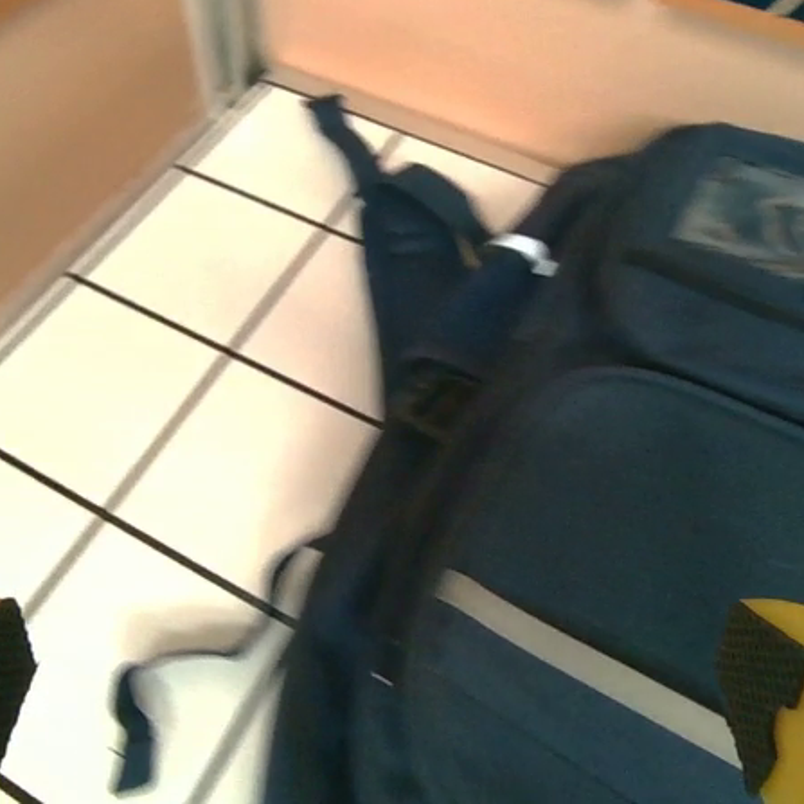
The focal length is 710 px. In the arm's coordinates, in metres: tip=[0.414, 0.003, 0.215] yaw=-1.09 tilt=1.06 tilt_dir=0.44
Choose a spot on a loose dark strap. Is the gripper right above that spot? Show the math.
Loose dark strap: at (402, 229)
Going straight down, the gripper lands at: (333, 762)
Offset right in the image ≈ 0.030 m
Offset up in the image ≈ 0.258 m
Image right, in the arm's axes = (cos(yaw), sin(yaw)) = (cos(-1.09), sin(-1.09)) = (0.462, -0.887)
Image up, in the arm's axes = (-sin(yaw), cos(yaw)) = (0.887, 0.462)
Move = offset right · image right + offset up · image up = 0.030 · (0.462, -0.887) + 0.258 · (0.887, 0.462) = (0.243, 0.093) m
Target = tip + move = (0.414, 0.003) + (0.243, 0.093) = (0.657, 0.096) m
Distance to move = √(0.243² + 0.093²) = 0.260 m
Lined up (within 0.02 m)? 0.260 ≥ 0.02, so no
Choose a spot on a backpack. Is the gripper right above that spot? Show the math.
Backpack: at (689, 445)
Going straight down, the gripper lands at: (333, 762)
Offset right in the image ≈ 0.110 m
Offset up in the image ≈ 0.086 m
Image right, in the arm's axes = (cos(yaw), sin(yaw)) = (cos(-1.09), sin(-1.09)) = (0.462, -0.887)
Image up, in the arm's axes = (-sin(yaw), cos(yaw)) = (0.887, 0.462)
Move = offset right · image right + offset up · image up = 0.110 · (0.462, -0.887) + 0.086 · (0.887, 0.462) = (0.127, -0.058) m
Target = tip + move = (0.414, 0.003) + (0.127, -0.058) = (0.541, -0.055) m
Distance to move = √(0.127² + (-0.058)²) = 0.140 m
Lined up (within 0.02 m)? 0.140 ≥ 0.02, so no
